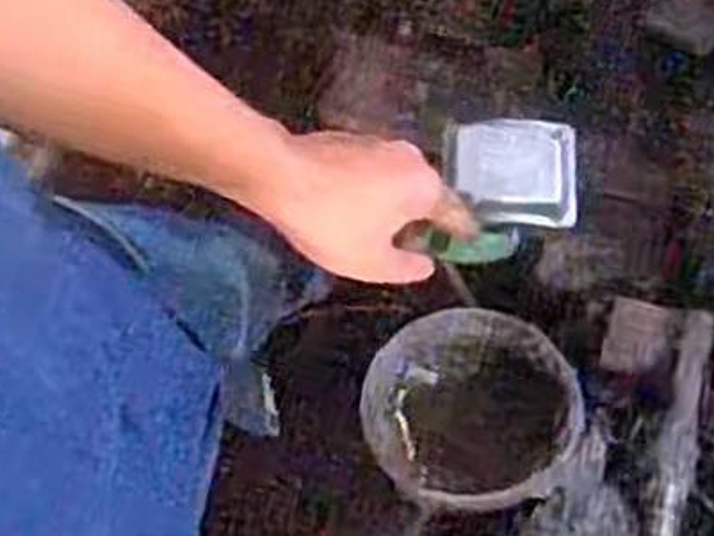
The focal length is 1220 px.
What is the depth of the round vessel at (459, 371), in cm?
74.5
